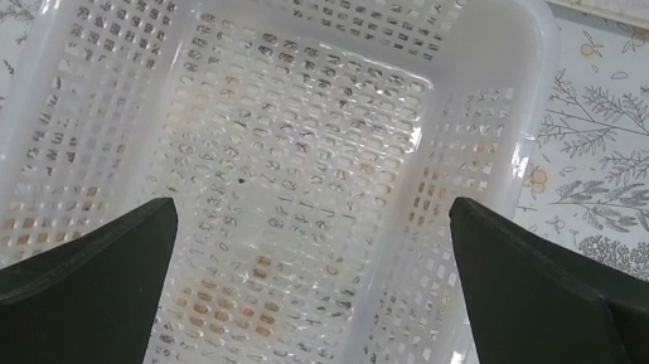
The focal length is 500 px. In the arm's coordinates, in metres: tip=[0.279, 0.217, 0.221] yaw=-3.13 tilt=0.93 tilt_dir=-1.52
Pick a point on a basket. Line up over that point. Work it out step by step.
Basket: at (303, 72)
Spot straight below the gripper: (329, 192)
Gap right in the picture ≈ -0.019 m
Gap up in the picture ≈ 0.085 m
Picture right, in the arm's axes = (cos(yaw), sin(yaw)) = (cos(-3.13), sin(-3.13)) = (-1.000, -0.012)
Picture up, in the arm's axes = (-sin(yaw), cos(yaw)) = (0.012, -1.000)
Move = gap right × picture right + gap up × picture up = -0.019 × (-1.000, -0.012) + 0.085 × (0.012, -1.000) = (0.020, -0.085) m
New position = tip + move = (0.279, 0.217) + (0.020, -0.085) = (0.299, 0.132) m
Length of the move = √(0.020² + (-0.085)²) = 0.087 m
Lined up to begin with (within 0.02 m)? 0.087 ≥ 0.02, so no
